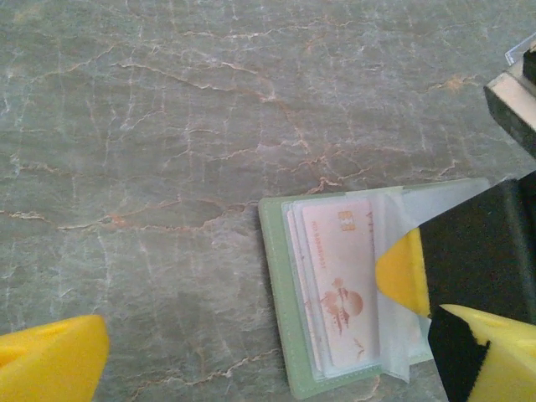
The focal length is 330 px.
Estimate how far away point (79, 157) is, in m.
0.18
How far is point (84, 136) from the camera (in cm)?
18.4
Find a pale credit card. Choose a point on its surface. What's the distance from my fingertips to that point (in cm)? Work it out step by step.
Where the fingertips would meet: pixel (268, 323), depth ≈ 9.4 cm
Pale credit card: pixel (339, 229), depth ≈ 19.0 cm
Ahead = object depth − fingertip depth = 19.0 − 9.4 = 9.6 cm
Right of the fingertips ≈ 4.2 cm
Down from the fingertips ≈ -1.9 cm
Straight-line distance = √(ahead² + right² + down²) = √(9.6² + 4.2² + (-1.9)²) = 10.6 cm
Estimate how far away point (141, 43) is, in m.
0.21
